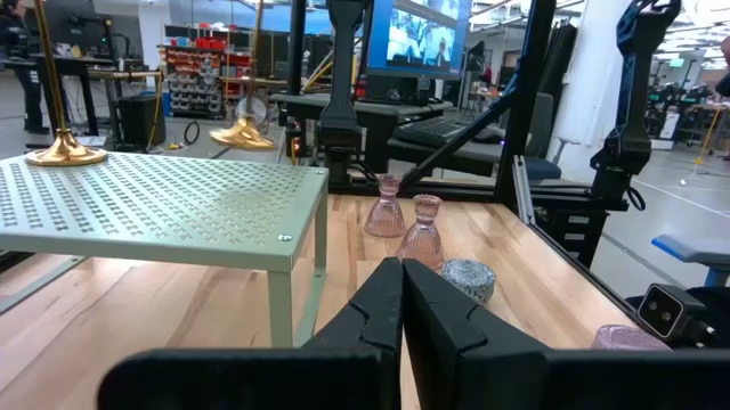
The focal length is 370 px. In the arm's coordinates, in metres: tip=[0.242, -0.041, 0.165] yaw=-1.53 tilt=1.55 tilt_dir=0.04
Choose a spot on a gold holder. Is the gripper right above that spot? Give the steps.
Gold holder: pixel (66, 154)
Spot straight below the gripper: below the picture
Gap right in the picture ≈ -0.313 m
Gap up in the picture ≈ 0.265 m
Picture right, in the arm's axes = (cos(yaw), sin(yaw)) = (cos(-1.53), sin(-1.53)) = (0.041, -0.999)
Picture up, in the arm's axes = (-sin(yaw), cos(yaw)) = (0.999, 0.041)
Move = gap right * picture right + gap up * picture up = -0.313 * (0.041, -0.999) + 0.265 * (0.999, 0.041) = (0.252, 0.324) m
Target = tip + move = (0.242, -0.041) + (0.252, 0.324) = (0.494, 0.283) m
Length of the move = sqrt(0.252^2 + 0.324^2) = 0.410 m
Lined up (within 0.02 m)? 0.410 >= 0.02, so no
